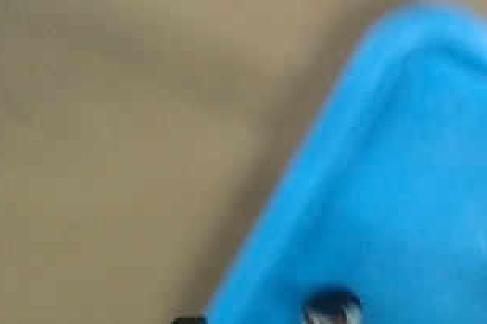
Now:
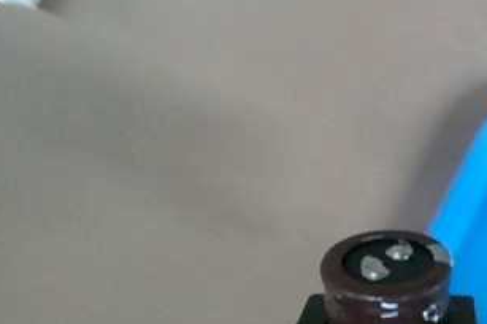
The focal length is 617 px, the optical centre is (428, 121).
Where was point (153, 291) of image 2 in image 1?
[19, 188]
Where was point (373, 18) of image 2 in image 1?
out of view
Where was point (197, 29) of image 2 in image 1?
out of view
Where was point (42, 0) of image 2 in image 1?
out of view
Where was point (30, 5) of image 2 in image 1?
out of view
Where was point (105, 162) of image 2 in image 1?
out of view
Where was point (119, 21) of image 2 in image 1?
out of view
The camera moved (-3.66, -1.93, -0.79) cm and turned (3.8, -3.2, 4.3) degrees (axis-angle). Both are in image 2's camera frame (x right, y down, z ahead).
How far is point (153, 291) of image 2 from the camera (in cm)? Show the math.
Match in image 1: (19, 188)
Lens distortion: too large to triangulate
Depth ≈ 30.2 cm
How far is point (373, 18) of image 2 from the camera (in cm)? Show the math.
Match in image 1: out of view, so can't triangulate
Depth ≈ 29.1 cm
